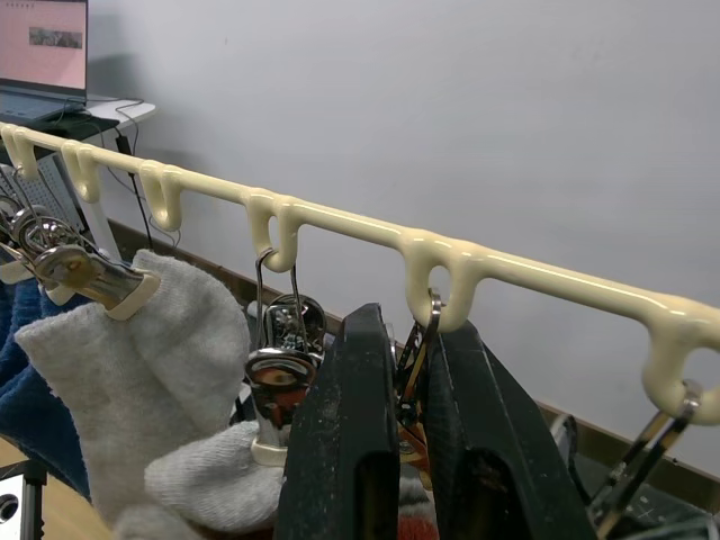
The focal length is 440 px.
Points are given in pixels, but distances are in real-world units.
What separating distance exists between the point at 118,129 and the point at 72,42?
9.33 inches

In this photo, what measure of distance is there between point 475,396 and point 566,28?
74.5 centimetres

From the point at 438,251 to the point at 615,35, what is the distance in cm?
72.2

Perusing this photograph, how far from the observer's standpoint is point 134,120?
0.940 meters

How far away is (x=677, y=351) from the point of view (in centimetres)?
6.9

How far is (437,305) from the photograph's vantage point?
79mm

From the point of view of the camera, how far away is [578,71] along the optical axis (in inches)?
25.98

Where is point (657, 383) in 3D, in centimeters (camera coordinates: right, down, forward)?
(4.9, 1.9, 7.2)

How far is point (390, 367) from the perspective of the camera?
0.235ft

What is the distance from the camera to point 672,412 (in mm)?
73

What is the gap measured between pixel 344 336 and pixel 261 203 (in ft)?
0.116

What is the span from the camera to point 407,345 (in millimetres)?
84

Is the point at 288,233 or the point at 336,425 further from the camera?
the point at 288,233

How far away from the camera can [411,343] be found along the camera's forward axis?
0.083 m

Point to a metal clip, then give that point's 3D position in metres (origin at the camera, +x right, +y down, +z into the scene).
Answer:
(419, 339), at (0.011, 0.013, 0.083)

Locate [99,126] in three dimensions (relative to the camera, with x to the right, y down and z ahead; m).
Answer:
(-0.543, -0.294, 0.903)
